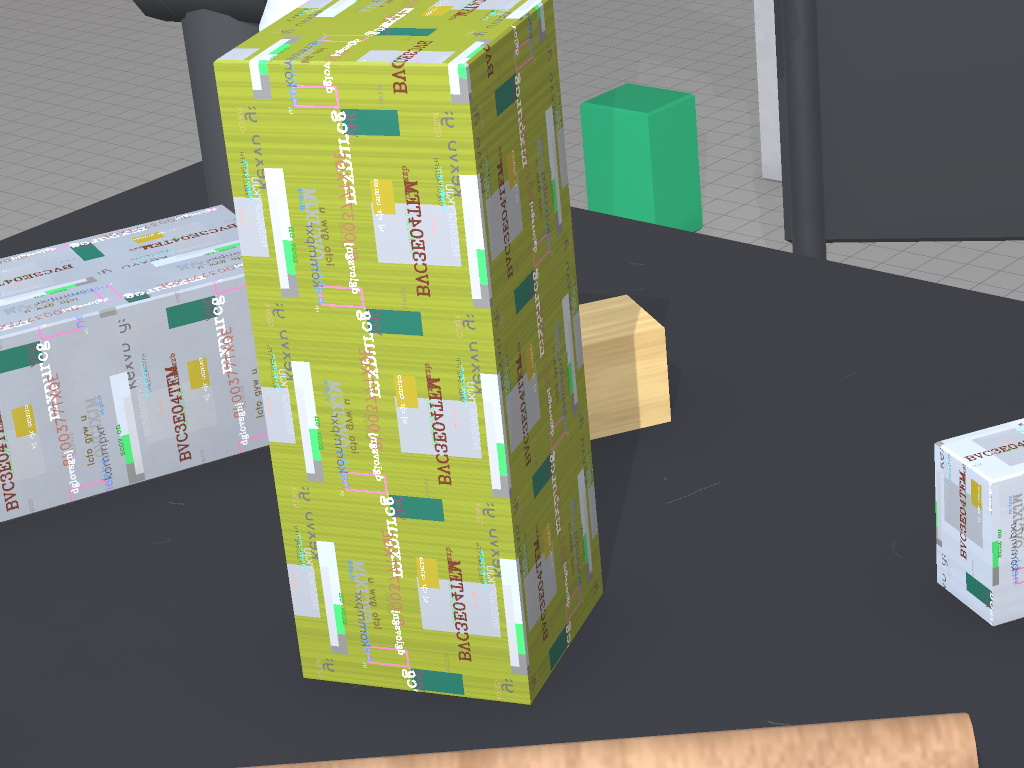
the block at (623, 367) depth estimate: 84.3 cm
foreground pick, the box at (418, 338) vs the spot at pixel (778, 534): The box at (418, 338)
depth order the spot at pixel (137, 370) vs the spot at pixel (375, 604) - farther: The spot at pixel (137, 370)
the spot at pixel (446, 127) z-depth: 61.8 cm
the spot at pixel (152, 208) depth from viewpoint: 113.0 cm
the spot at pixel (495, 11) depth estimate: 65.4 cm
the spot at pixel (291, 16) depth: 66.9 cm
